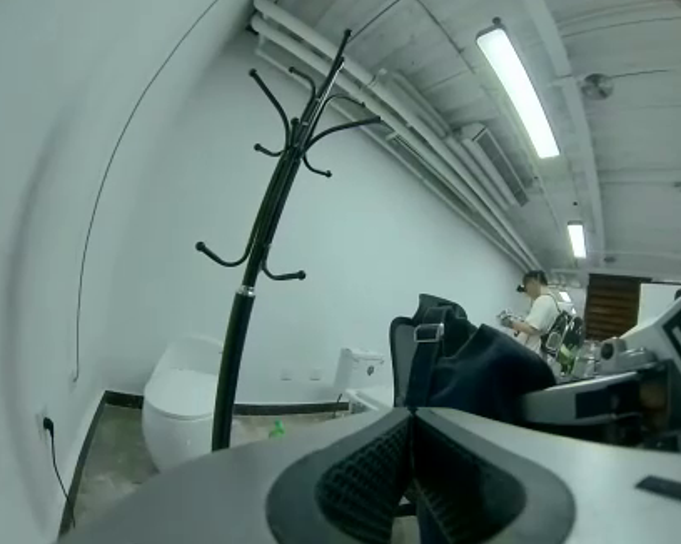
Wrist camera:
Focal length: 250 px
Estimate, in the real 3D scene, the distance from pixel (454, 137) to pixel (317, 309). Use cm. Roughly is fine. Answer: 207 cm
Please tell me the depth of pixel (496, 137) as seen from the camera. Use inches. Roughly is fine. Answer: 81 in
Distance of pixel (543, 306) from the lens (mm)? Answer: 1715 mm
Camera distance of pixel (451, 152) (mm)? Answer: 2212 mm
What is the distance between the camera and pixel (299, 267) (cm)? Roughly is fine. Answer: 203 cm
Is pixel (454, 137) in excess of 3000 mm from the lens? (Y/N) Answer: N
